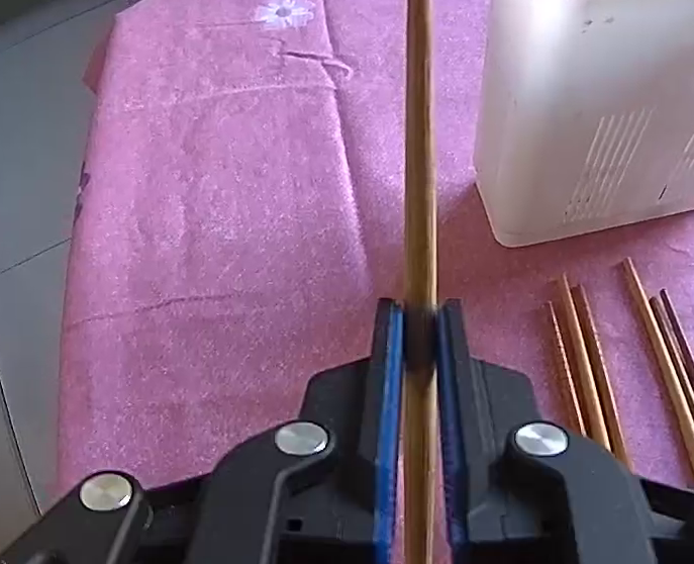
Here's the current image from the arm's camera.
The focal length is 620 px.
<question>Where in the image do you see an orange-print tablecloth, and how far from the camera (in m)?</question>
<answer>Orange-print tablecloth not found.</answer>
<question>Where in the image do you see the pink tablecloth, and how far from the camera (in m)?</question>
<answer>column 240, row 193, 0.33m</answer>
<question>Depth of the spot at pixel column 167, row 433 from the viewer? Round it.</question>
<answer>0.26m.</answer>
<question>At which pixel can you see a wooden chopstick, and how far away, in m?</question>
<answer>column 419, row 153, 0.12m</answer>
